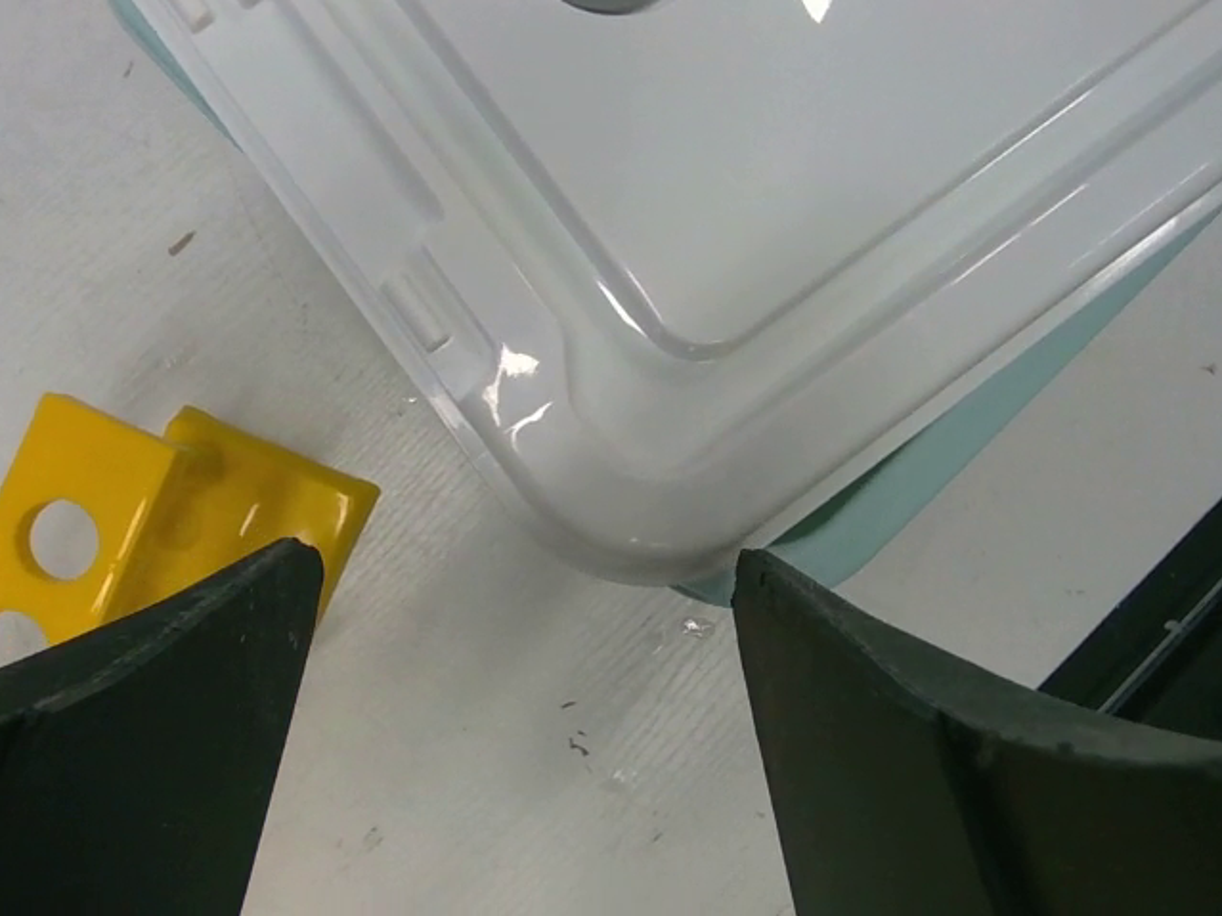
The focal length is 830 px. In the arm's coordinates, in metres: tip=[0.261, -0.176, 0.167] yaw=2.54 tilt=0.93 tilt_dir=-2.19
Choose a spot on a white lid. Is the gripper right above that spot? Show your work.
White lid: at (704, 224)
Going straight down, the gripper lands at: (528, 534)
Offset right in the image ≈ 0.033 m
Offset up in the image ≈ 0.063 m
Image right, in the arm's axes = (cos(yaw), sin(yaw)) = (cos(2.54), sin(2.54)) = (-0.824, 0.566)
Image up, in the arm's axes = (-sin(yaw), cos(yaw)) = (-0.566, -0.824)
Move = offset right × image right + offset up × image up = 0.033 × (-0.824, 0.566) + 0.063 × (-0.566, -0.824) = (-0.063, -0.033) m
New position = tip + move = (0.261, -0.176) + (-0.063, -0.033) = (0.198, -0.209) m
Distance to move = √((-0.063)² + (-0.033)²) = 0.071 m
Lined up (within 0.02 m)? 0.071 ≥ 0.02, so no
